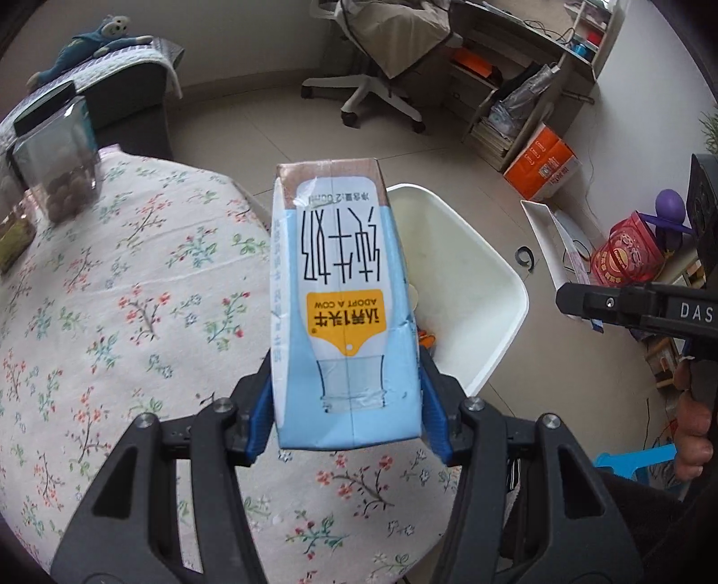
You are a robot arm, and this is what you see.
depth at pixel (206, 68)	795 mm
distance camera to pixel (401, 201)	346 mm
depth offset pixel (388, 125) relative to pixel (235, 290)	818 mm
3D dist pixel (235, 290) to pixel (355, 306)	155 mm
